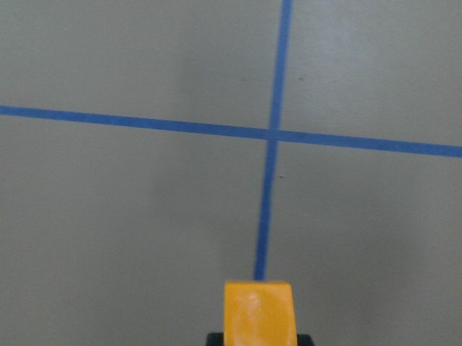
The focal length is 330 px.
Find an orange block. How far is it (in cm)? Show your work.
Location: (258, 308)
Endpoints: (224, 313), (294, 313)
Span in the image = 294 - 224 = 70 px
Real span ~ 3.1 cm
Depth = focal length * real span / span in the image = 330 * 3.1 / 70 = 14.6 cm
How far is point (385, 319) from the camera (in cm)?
27.2
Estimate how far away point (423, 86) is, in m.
0.302
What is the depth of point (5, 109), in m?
0.347
